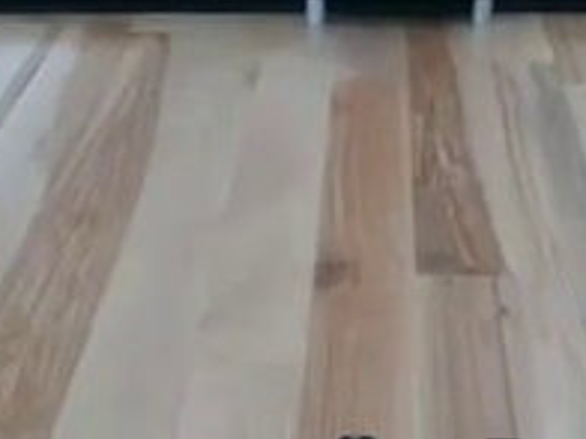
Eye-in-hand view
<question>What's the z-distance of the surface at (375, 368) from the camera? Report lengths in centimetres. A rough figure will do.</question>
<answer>Roughly 37 centimetres from the viewpoint.</answer>
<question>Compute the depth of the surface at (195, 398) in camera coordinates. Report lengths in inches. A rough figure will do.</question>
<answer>About 14 inches.</answer>
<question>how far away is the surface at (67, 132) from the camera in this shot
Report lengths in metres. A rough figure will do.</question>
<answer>Depth: 0.53 metres.</answer>
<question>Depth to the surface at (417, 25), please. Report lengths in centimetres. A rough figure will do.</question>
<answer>Roughly 64 centimetres.</answer>
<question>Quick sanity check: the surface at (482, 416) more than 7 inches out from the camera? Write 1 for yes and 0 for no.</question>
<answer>1</answer>
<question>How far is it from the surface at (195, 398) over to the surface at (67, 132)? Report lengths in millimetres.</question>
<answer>Somewhere around 227 millimetres.</answer>
